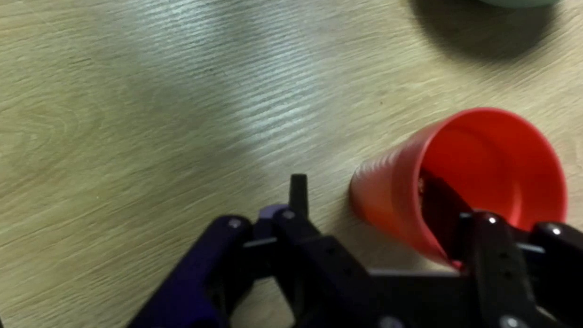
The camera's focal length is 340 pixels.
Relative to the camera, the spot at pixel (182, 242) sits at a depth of 23 cm.
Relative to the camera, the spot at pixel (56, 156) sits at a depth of 22 cm.
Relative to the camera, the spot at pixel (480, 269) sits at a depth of 9 cm.
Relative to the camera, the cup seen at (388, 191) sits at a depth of 17 cm.
